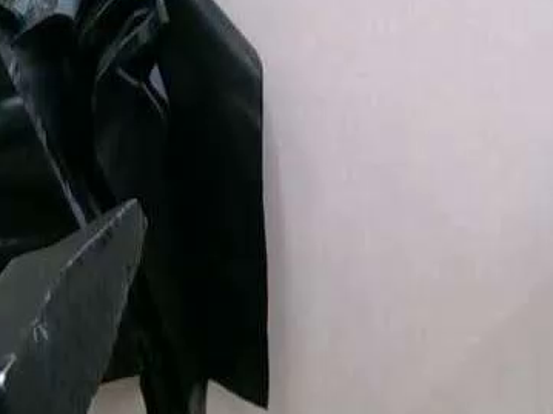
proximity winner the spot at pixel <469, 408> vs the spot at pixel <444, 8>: The spot at pixel <444, 8>
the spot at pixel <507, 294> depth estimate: 50.6 centimetres
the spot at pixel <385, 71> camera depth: 46.8 centimetres
